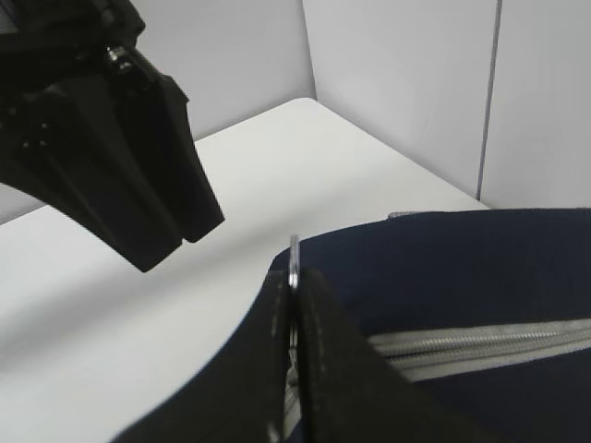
1. Quick one: depth of point (349, 26) in inches?
26.1
2. Give me the depth of point (293, 21). Report lengths in inches.
30.9
3. I want to know how far point (364, 220) is from the camera. Report lengths in inches.
22.2
4. What's the z-distance of point (260, 295) from the camera in inches?
4.0
